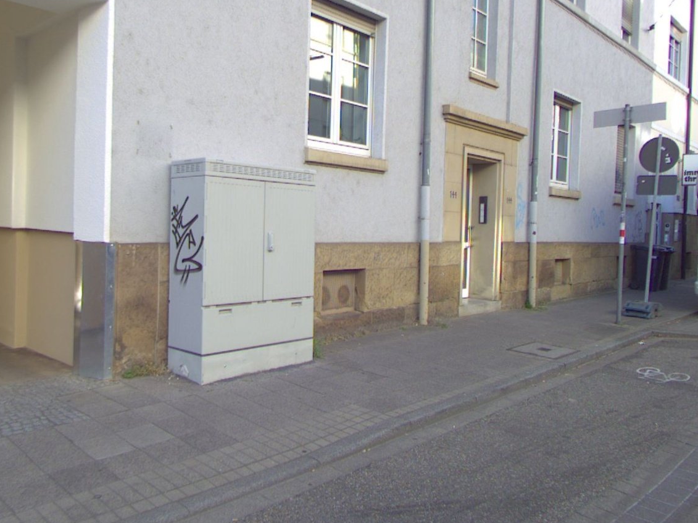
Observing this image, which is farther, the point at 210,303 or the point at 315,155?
the point at 315,155

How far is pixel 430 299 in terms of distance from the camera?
8.66m

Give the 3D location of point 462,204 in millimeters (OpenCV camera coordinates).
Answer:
(1986, -983, 11297)

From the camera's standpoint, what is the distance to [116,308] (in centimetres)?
490

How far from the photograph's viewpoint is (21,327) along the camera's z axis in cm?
594

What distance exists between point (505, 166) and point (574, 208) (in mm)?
3211

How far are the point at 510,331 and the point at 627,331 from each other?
1860 mm

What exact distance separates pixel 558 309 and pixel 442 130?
3.79 metres

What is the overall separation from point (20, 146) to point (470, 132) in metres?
6.36

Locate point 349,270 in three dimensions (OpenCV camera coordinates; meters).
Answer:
(-0.01, 0.10, 7.66)

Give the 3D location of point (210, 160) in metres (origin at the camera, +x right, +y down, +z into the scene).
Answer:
(-1.15, -0.81, 4.97)

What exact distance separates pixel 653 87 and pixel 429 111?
10.7 metres

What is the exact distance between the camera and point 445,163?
9.00m

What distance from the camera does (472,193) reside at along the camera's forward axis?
10.7m

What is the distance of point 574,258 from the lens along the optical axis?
42.8ft

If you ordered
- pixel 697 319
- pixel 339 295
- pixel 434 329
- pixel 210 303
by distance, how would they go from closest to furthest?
1. pixel 210 303
2. pixel 339 295
3. pixel 434 329
4. pixel 697 319

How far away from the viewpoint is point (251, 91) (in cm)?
601

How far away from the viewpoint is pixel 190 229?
5178 mm

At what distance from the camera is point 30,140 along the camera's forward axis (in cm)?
573

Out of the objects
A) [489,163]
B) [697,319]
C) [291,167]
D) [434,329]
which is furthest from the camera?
[697,319]

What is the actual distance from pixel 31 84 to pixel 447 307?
6192 millimetres

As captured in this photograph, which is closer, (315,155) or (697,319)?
(315,155)

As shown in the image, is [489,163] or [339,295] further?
[489,163]
